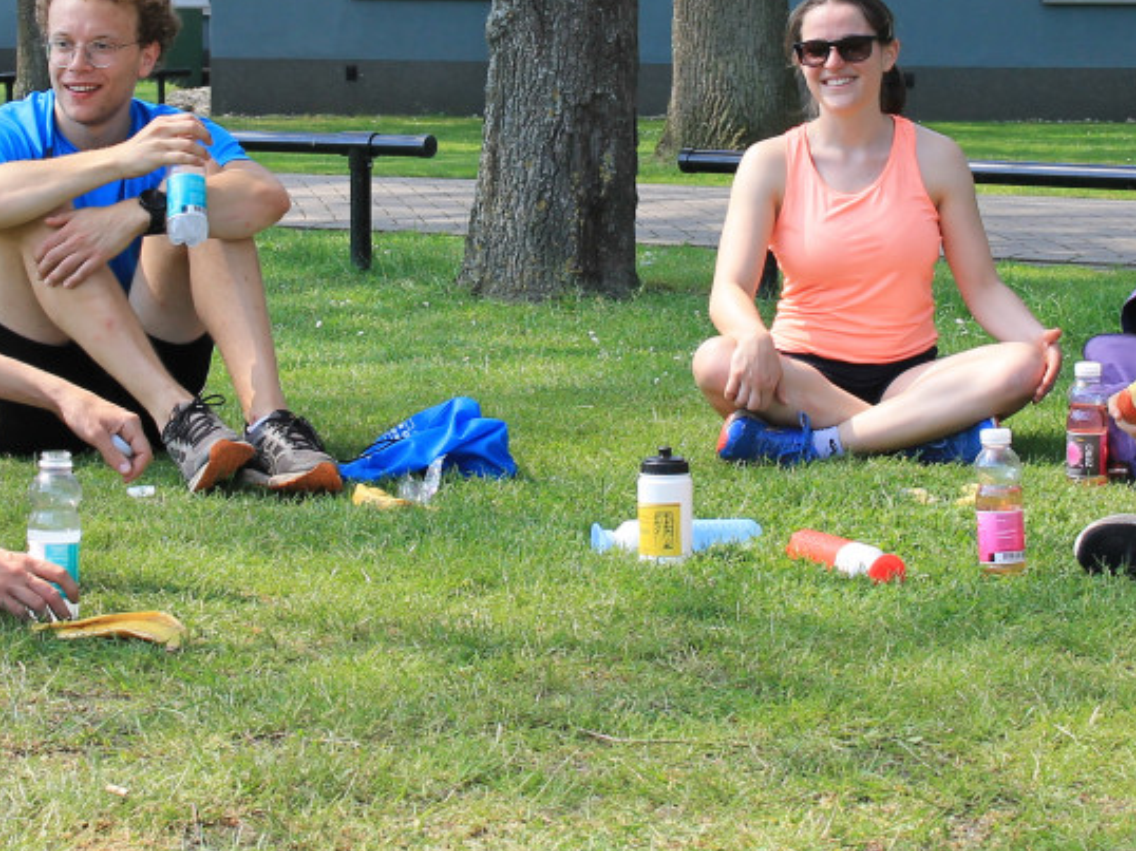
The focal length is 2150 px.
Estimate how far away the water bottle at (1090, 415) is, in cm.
571.5
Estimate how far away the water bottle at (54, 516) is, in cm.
439.5
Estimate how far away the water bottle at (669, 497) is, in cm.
466.8
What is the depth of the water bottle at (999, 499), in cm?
462.9
